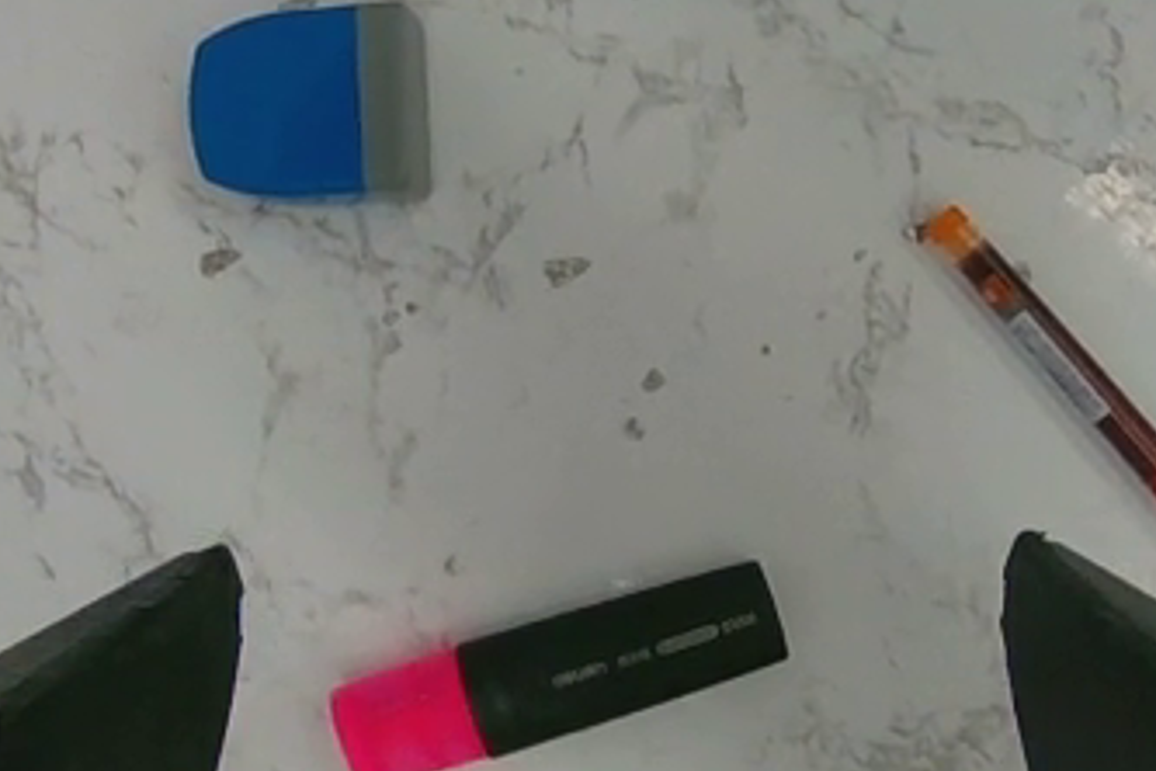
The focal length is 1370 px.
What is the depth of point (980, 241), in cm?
30.8
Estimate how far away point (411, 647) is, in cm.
32.7
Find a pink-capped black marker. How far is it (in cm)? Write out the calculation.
Position in the image: (508, 692)
Opposite edges: (343, 743), (773, 608)
Size in the image = √((773 − 343)² + (743 − 608)²) = 451 px
True size ≈ 10.4 cm
Depth = focal length × true size ÷ size in the image = 1370 × 10.4 ÷ 451 = 31.6 cm
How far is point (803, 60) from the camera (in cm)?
31.9
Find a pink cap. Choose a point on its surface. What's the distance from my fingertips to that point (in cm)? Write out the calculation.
Where the fingertips would meet: pixel (615, 575), depth ≈ 14.9 cm
Pink cap: pixel (407, 727), depth ≈ 31.2 cm
Ahead = object depth − fingertip depth = 31.2 − 14.9 = 16.3 cm
Right of the fingertips ≈ -4.9 cm
Down from the fingertips ≈ 5.5 cm
Total distance = √(ahead² + right² + down²) = √(16.3² + (-4.9)² + 5.5²) = 17.9 cm
